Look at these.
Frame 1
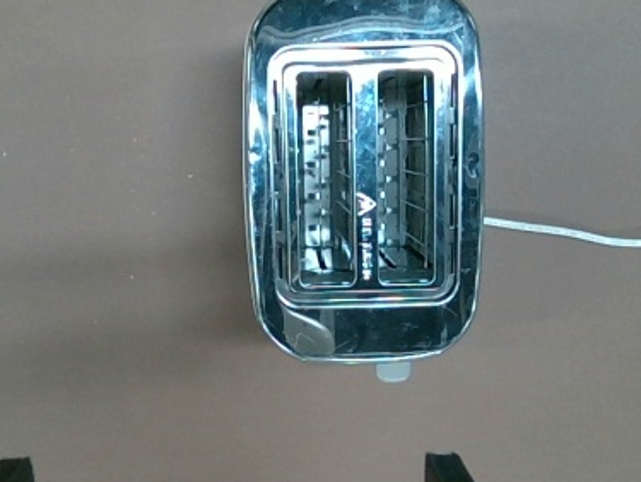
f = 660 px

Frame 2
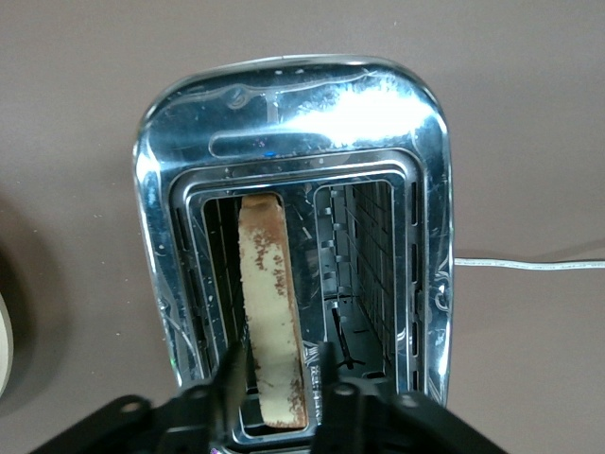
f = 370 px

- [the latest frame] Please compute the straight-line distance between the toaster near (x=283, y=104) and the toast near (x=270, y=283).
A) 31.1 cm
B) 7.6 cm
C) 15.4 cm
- B) 7.6 cm
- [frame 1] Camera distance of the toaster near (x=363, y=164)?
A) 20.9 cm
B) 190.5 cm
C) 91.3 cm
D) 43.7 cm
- D) 43.7 cm
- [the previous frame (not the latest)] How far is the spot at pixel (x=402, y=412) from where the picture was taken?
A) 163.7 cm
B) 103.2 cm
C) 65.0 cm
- C) 65.0 cm
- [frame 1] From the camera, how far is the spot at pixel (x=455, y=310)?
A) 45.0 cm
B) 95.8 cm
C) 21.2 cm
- A) 45.0 cm
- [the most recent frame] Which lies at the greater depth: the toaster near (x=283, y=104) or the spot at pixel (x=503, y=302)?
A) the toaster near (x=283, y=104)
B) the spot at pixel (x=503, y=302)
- B) the spot at pixel (x=503, y=302)
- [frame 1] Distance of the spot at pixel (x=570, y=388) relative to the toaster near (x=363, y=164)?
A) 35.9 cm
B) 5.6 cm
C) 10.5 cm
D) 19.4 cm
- A) 35.9 cm
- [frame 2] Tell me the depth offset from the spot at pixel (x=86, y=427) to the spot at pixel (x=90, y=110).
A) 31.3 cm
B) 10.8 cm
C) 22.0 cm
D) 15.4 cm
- C) 22.0 cm
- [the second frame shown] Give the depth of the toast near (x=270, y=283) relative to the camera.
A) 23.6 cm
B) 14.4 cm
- B) 14.4 cm
